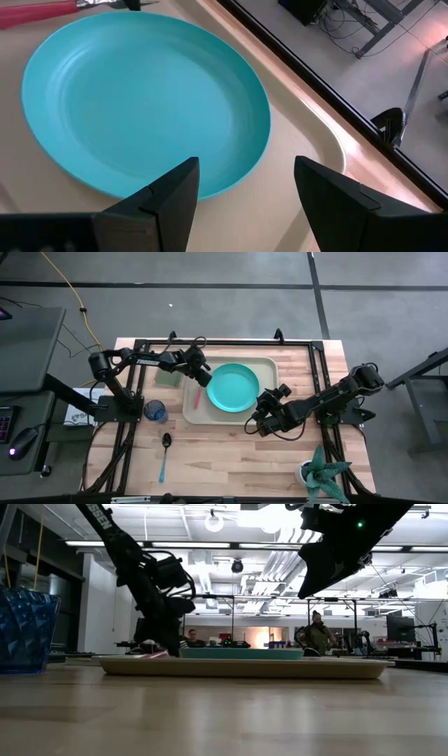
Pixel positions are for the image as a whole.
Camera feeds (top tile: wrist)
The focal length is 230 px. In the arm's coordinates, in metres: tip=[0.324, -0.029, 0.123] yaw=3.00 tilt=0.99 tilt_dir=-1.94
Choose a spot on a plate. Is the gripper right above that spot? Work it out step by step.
Plate: pixel (140, 98)
Going straight down, the gripper lands at: (192, 221)
Offset right in the image ≈ -0.074 m
Offset up in the image ≈ 0.126 m
Image right, in the arm's axes = (cos(yaw), sin(yaw)) = (cos(3.00), sin(3.00)) = (-0.990, 0.141)
Image up, in the arm's axes = (-sin(yaw), cos(yaw)) = (-0.141, -0.990)
Move = offset right × image right + offset up × image up = -0.074 × (-0.990, 0.141) + 0.126 × (-0.141, -0.990) = (0.055, -0.135) m
New position = tip + move = (0.324, -0.029) + (0.055, -0.135) = (0.379, -0.164) m
Distance to move = √(0.055² + (-0.135)²) = 0.146 m
Lined up (within 0.02 m)? 0.146 ≥ 0.02, so no
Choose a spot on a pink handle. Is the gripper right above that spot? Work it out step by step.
Pink handle: pixel (35, 14)
Going straight down, the gripper lands at: (192, 221)
Offset right in the image ≈ -0.200 m
Offset up in the image ≈ 0.195 m
Image right, in the arm's axes = (cos(yaw), sin(yaw)) = (cos(3.00), sin(3.00)) = (-0.990, 0.141)
Image up, in the arm's axes = (-sin(yaw), cos(yaw)) = (-0.141, -0.990)
Move = offset right × image right + offset up × image up = -0.200 × (-0.990, 0.141) + 0.195 × (-0.141, -0.990) = (0.171, -0.221) m
New position = tip + move = (0.324, -0.029) + (0.171, -0.221) = (0.495, -0.250) m
Distance to move = √(0.171² + (-0.221)²) = 0.279 m
Lined up (within 0.02 m)? 0.279 ≥ 0.02, so no
